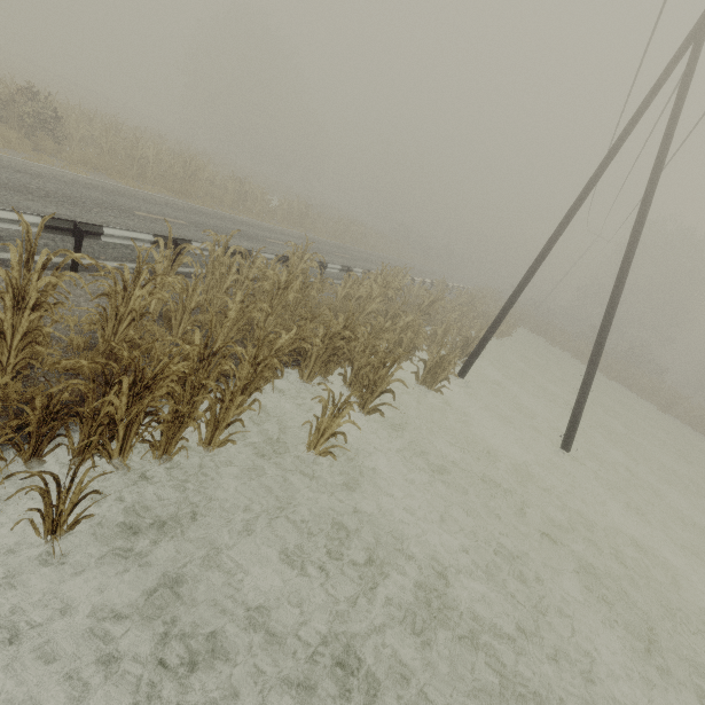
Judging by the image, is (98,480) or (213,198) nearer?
(98,480)

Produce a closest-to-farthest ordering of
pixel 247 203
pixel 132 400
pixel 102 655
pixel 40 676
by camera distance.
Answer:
pixel 40 676 < pixel 102 655 < pixel 132 400 < pixel 247 203

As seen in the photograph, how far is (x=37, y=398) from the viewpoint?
346 cm

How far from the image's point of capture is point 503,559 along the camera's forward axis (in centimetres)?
624

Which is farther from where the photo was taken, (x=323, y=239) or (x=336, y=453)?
(x=323, y=239)

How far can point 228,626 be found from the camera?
3590 mm

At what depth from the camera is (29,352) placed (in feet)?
14.5

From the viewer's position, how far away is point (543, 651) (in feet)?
16.5

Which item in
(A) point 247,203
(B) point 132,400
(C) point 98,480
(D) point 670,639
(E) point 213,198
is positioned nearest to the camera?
(B) point 132,400

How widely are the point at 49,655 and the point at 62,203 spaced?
9.90 metres

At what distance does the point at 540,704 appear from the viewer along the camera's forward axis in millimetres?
4366

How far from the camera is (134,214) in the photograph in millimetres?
10816

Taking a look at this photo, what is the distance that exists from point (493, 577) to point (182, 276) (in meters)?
7.31

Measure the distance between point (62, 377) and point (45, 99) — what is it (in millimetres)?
15940

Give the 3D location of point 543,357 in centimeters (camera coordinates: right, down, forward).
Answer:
(1539, 36, 2953)

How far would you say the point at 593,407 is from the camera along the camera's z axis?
2100cm

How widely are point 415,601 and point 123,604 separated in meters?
3.37

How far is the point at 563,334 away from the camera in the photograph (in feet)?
111

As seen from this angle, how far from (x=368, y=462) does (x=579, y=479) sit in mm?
7634

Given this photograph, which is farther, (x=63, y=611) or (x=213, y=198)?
(x=213, y=198)

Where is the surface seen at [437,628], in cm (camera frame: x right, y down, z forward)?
(106, 344, 460)
